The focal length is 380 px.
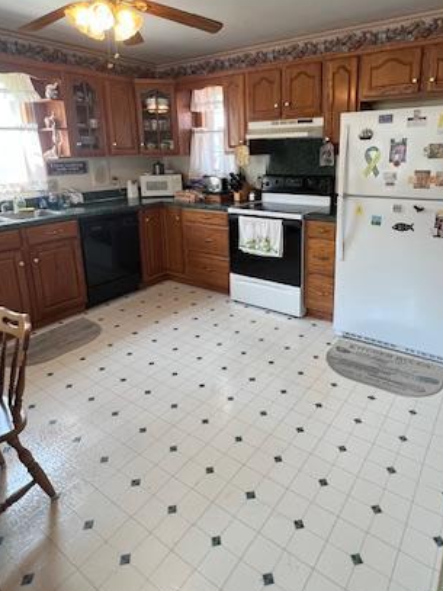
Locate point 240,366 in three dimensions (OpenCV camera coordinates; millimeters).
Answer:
(145, 463, 2737)

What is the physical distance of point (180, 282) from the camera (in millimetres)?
4333

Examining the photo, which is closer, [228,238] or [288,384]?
[288,384]

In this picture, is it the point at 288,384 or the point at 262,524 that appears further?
the point at 288,384

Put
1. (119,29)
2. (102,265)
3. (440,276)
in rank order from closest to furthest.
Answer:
(119,29) < (440,276) < (102,265)

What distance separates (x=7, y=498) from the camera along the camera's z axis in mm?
1740

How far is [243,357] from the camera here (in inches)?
112

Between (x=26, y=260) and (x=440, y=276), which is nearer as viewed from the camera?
(x=440, y=276)

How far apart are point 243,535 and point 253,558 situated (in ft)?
0.32

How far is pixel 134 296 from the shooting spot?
3996 millimetres

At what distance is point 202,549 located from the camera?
163 centimetres

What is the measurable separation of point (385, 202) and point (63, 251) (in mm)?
2660

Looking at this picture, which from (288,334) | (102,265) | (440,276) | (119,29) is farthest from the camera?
(102,265)

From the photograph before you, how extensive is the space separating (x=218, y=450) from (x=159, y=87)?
365cm

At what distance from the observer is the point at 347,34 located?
2808 millimetres

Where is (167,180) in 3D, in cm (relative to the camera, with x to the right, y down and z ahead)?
(-59, -132, 417)

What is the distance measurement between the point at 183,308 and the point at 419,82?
277 centimetres

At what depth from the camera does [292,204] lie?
3489 millimetres

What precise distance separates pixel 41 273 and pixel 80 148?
1.29 metres

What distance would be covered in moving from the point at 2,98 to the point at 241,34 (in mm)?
2140

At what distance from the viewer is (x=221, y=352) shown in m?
2.93

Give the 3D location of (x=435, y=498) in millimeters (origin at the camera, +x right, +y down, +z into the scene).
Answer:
(936, 861, 1729)

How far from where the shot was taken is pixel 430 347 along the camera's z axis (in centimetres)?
259
